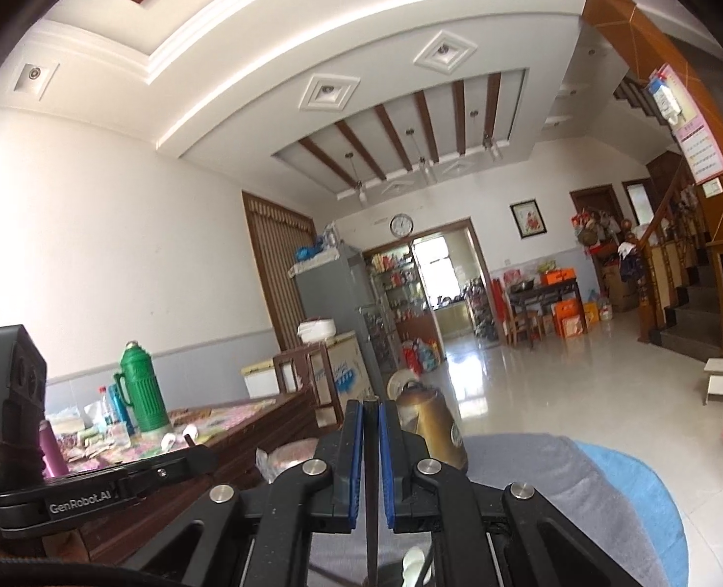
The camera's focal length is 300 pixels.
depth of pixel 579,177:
3.62 m
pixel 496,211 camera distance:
4.14 m
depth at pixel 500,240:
4.14 m
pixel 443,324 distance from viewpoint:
4.75 m
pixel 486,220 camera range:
4.20 m
